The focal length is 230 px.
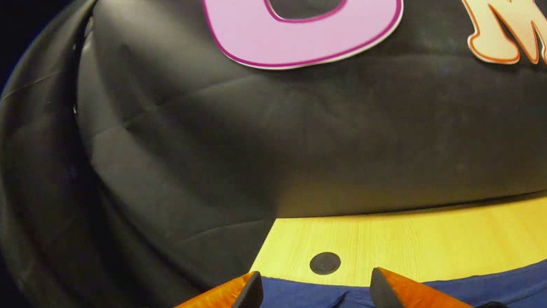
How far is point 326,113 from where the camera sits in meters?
0.250

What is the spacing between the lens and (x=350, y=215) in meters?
0.342

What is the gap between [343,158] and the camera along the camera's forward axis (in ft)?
0.897

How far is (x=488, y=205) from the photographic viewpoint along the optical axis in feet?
0.735

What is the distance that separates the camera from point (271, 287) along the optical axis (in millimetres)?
254

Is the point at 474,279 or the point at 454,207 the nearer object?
the point at 474,279

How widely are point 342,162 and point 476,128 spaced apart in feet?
0.611

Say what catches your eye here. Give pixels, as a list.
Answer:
- wooden table (425, 241)

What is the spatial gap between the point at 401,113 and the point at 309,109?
0.107 meters

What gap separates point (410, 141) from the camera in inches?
9.01

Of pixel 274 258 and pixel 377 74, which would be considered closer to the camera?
pixel 377 74

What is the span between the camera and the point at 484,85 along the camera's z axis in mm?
159

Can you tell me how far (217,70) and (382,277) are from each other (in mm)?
291

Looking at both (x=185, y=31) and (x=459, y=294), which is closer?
(x=459, y=294)

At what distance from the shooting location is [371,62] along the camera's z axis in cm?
20.4

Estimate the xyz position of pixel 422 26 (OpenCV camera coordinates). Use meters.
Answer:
(0.145, -0.165, 0.160)

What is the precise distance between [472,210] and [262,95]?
368 mm

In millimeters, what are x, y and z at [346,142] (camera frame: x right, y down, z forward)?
(88, -17, 260)
